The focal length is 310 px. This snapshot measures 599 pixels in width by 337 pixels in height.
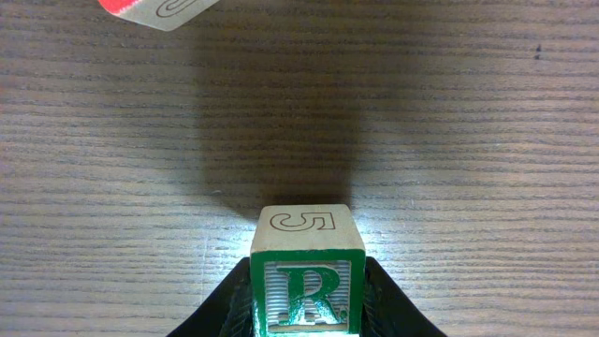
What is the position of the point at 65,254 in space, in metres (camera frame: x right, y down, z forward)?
(-0.089, 0.032, 0.113)

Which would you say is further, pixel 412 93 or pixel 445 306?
pixel 445 306

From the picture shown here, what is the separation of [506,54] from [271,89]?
7.7 centimetres

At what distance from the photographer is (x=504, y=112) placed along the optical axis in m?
0.10

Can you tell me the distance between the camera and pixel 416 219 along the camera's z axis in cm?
11.4

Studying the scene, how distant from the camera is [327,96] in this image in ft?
0.33

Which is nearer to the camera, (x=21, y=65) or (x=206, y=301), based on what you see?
(x=206, y=301)

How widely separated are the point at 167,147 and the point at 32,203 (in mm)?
54

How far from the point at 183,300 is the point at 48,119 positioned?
0.266ft

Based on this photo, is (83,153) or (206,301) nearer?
(206,301)

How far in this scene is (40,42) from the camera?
9.1 cm

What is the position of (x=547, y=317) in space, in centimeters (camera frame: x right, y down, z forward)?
(10.7, 6.5, 13.2)

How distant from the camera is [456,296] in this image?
126mm

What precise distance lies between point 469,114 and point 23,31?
0.14 metres

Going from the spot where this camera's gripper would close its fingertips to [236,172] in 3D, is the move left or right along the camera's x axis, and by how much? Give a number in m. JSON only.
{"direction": "left", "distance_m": 0.022}

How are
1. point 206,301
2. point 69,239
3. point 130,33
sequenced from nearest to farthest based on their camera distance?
point 206,301
point 130,33
point 69,239

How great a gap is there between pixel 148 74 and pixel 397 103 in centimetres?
8.1

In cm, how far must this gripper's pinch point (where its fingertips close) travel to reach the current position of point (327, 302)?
1.9

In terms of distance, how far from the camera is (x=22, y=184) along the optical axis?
0.10m

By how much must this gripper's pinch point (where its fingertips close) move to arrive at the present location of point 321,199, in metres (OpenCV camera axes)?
(0.008, -0.023, 0.015)

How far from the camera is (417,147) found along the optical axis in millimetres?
106

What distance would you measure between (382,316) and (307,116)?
63 millimetres

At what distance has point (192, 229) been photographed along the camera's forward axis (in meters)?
0.11

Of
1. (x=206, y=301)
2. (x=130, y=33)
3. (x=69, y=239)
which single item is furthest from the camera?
(x=69, y=239)

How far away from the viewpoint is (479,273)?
0.405ft

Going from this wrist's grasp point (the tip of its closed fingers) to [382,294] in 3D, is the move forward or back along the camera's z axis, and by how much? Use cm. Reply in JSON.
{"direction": "back", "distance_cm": 2.6}

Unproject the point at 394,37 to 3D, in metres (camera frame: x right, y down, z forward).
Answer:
(0.029, -0.041, 0.095)
